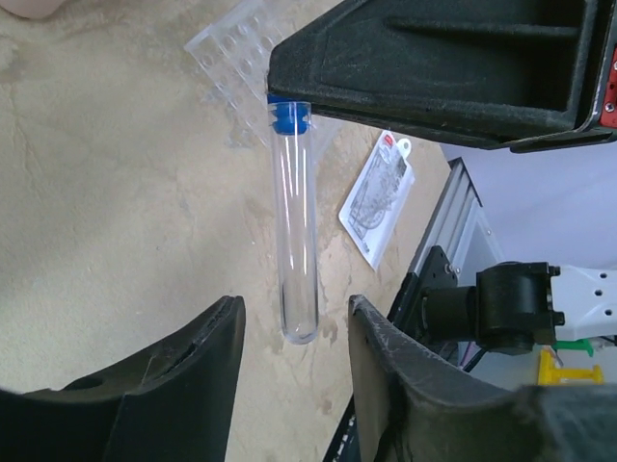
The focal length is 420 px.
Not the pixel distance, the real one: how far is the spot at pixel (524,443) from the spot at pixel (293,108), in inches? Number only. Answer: 4.2
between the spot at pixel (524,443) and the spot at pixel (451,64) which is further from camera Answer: spot at pixel (451,64)
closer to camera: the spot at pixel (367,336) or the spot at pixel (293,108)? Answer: spot at pixel (367,336)
